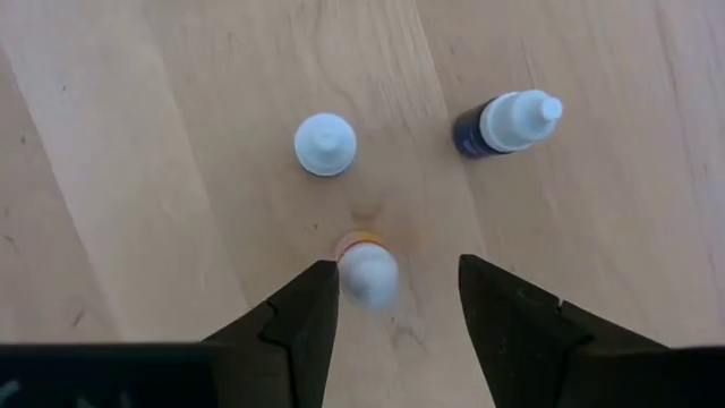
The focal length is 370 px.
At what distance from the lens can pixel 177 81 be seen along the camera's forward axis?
0.415 feet

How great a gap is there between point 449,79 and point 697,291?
0.139 meters

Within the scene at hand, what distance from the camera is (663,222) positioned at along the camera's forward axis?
15.0 centimetres

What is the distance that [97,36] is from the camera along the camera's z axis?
0.123 meters

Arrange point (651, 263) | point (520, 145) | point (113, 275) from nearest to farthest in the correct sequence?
point (520, 145)
point (113, 275)
point (651, 263)

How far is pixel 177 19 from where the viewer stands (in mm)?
126

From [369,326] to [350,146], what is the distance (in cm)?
7.4

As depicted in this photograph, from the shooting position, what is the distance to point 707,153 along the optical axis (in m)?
0.149

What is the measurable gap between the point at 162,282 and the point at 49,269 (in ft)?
0.124

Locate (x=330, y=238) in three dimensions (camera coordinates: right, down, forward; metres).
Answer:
(-0.012, 0.012, 0.135)

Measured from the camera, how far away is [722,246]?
6.02 inches

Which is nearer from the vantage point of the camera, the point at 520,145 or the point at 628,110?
the point at 520,145

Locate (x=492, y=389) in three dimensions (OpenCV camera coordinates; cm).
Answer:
(3.0, 4.3, 8.5)

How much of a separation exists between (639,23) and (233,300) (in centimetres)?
19.0

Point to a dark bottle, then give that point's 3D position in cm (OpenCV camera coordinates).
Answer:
(505,122), at (4.0, -2.4, 10.2)

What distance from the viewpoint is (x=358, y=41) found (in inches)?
5.21

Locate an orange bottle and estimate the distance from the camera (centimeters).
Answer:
(367, 270), 9.6 centimeters

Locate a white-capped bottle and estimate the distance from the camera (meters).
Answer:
(325, 144), 0.090 meters

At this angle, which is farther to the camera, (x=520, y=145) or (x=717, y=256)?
(x=717, y=256)

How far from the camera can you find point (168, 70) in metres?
0.126
